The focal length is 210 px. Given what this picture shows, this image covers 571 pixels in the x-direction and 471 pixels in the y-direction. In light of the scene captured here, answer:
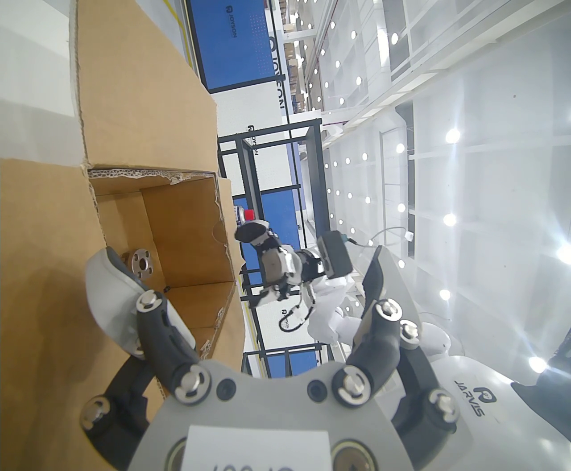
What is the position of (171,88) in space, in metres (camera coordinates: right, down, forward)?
(-0.100, -0.149, 0.204)

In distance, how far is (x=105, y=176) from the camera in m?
0.138

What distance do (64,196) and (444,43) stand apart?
17.798 ft

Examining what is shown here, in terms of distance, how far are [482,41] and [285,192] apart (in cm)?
395.4

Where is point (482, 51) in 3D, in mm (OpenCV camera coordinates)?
(3436, -3089, 3042)

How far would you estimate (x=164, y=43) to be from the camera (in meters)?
0.182

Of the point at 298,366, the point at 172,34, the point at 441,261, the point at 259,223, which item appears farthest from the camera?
the point at 441,261

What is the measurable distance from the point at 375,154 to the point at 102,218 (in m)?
6.326

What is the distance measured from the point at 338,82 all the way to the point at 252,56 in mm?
4044

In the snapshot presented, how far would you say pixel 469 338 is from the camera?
13.568 ft

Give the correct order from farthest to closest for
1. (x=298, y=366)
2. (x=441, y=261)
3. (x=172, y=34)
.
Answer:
(x=441, y=261), (x=298, y=366), (x=172, y=34)

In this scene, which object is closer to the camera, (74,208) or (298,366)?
(74,208)

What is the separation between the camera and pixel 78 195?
11.3 cm

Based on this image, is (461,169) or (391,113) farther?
(391,113)

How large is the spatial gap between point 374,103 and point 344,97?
52.92 inches

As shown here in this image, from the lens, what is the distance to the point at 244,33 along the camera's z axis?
253.5cm

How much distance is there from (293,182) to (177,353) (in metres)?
3.180

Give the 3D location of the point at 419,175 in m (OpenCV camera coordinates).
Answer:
(3.217, -1.405, 4.564)

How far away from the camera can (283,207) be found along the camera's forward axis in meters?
3.180

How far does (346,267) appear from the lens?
1.007ft

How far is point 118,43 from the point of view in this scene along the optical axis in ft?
0.421

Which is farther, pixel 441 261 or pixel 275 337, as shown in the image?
pixel 441 261

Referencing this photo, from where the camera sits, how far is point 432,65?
3465 mm
